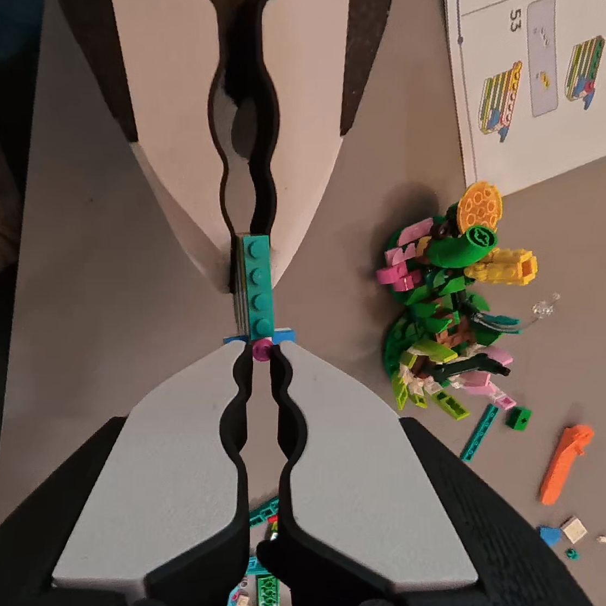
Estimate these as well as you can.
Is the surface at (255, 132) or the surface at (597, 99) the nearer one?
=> surface at (255, 132)
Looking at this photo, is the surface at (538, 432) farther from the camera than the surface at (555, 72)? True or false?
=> True.
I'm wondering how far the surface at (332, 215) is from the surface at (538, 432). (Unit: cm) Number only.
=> 23.9
